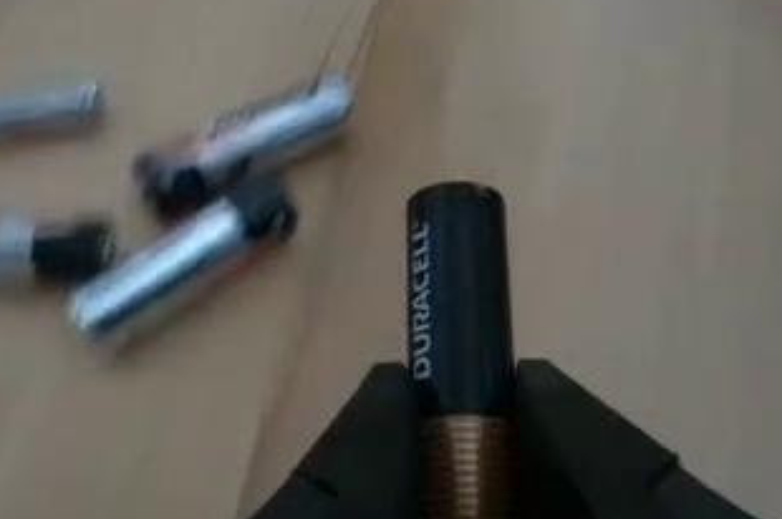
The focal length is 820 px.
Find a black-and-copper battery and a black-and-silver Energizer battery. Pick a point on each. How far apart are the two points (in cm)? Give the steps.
Black-and-copper battery: pixel (462, 348), depth ≈ 10.2 cm
Black-and-silver Energizer battery: pixel (288, 122), depth ≈ 18.4 cm
Offset across the image ≈ 5.2 cm
Depth offset = 18.4 - 10.2 = 8.2 cm
Distance = √(offset across the image² + depth offset²) = √(5.2² + 8.2²) = 9.7 cm
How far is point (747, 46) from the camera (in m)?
0.211
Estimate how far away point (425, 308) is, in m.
0.106
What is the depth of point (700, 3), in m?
0.219
